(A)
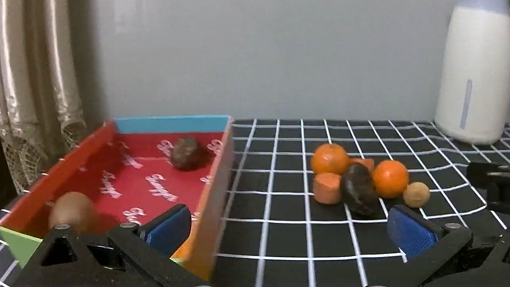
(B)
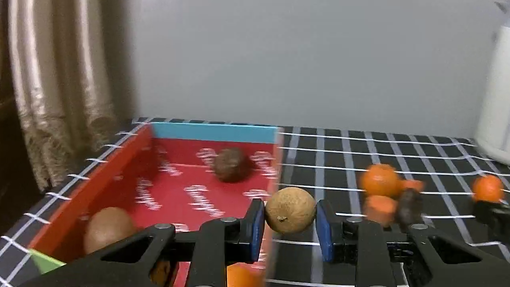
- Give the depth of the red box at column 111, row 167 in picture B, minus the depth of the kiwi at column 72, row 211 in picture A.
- 7.0 cm.
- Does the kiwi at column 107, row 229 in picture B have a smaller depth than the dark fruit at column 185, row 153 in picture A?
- Yes.
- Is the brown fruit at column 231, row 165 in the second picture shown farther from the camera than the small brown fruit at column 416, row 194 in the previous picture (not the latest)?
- Yes.
